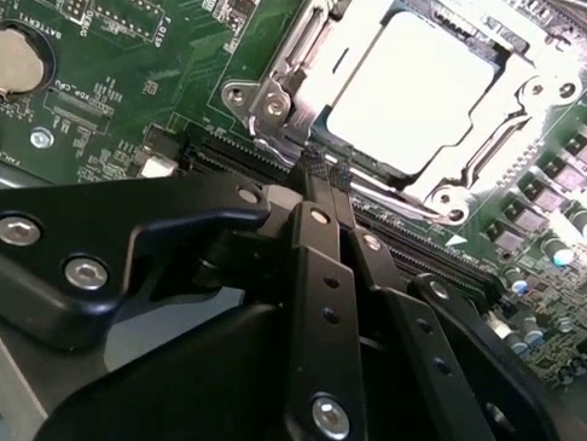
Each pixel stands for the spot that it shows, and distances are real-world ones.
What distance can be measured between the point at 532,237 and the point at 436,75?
85 millimetres

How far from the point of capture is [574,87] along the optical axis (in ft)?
0.52

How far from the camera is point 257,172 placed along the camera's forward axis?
17.0 centimetres

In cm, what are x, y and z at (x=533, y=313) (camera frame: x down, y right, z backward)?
(4.1, 10.6, -21.4)

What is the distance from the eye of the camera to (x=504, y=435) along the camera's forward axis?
0.301 ft

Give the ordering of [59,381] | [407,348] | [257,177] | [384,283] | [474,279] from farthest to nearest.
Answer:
1. [474,279]
2. [257,177]
3. [384,283]
4. [407,348]
5. [59,381]

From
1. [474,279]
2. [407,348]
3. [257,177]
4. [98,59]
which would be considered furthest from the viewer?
[474,279]

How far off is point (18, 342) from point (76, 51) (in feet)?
0.36

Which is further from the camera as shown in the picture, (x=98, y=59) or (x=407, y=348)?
(x=98, y=59)

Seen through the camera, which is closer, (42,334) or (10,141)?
(42,334)

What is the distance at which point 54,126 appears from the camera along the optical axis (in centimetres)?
16.1

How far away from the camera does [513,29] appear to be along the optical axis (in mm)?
146

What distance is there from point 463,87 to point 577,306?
12.4cm

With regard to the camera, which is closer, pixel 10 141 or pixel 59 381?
pixel 59 381

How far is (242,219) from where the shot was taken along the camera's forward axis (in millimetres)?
106

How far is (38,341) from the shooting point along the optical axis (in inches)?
2.69

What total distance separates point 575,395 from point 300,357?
0.723 ft

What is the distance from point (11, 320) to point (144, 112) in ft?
0.34

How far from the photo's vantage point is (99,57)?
0.15 metres

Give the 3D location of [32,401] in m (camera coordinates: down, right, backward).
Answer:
(0.024, -0.034, -0.062)

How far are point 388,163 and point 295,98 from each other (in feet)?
0.13

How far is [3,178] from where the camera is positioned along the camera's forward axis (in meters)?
0.16

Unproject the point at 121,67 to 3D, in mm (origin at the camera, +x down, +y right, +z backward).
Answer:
(-49, -55, -151)
